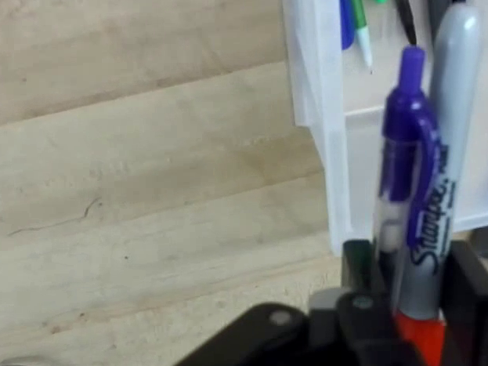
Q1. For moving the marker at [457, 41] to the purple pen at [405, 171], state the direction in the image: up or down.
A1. down

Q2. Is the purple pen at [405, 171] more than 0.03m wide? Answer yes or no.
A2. no

